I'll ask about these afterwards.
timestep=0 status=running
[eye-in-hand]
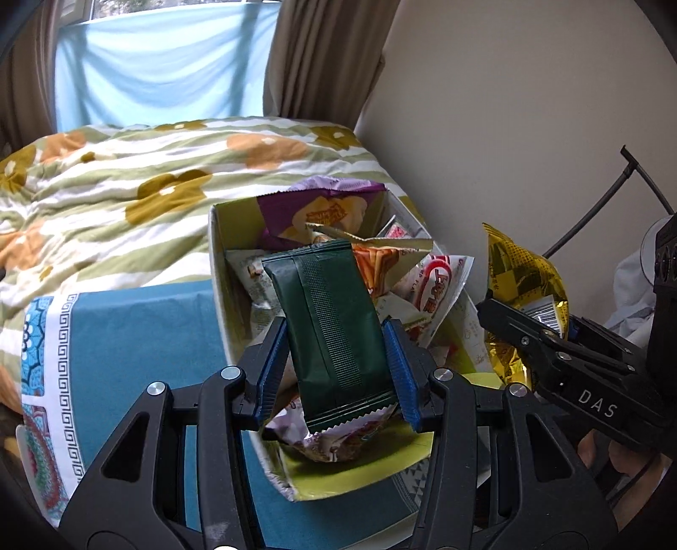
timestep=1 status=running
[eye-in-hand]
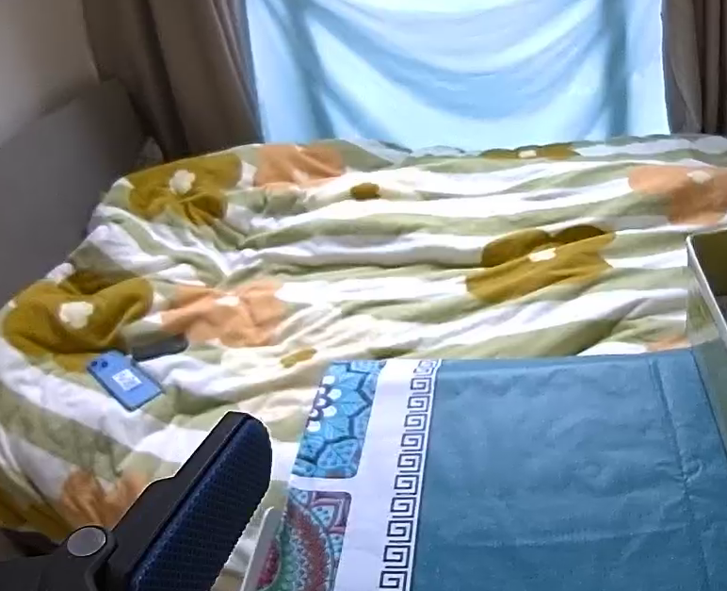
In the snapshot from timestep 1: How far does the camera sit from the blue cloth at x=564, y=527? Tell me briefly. The depth is 41.2 cm.
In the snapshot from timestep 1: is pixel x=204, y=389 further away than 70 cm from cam Yep.
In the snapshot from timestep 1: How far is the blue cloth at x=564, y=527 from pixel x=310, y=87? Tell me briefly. Roughly 153.6 cm in a straight line.
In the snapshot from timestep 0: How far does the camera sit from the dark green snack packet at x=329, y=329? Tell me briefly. 11.7 cm, roughly.
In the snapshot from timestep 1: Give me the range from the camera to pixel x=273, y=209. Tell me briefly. About 132.6 cm.
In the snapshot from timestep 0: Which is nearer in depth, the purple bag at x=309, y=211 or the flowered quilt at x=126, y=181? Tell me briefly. Looks like the purple bag.
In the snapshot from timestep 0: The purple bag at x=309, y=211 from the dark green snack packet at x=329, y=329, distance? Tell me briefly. Best guess: 14.6 cm.
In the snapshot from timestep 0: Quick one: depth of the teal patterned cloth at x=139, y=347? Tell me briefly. I'd estimate 24.1 cm.
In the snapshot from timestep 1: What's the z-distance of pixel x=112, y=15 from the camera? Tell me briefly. Somewhere near 144.0 cm.
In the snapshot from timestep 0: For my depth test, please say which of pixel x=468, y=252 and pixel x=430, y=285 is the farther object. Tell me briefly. I'd go with pixel x=468, y=252.
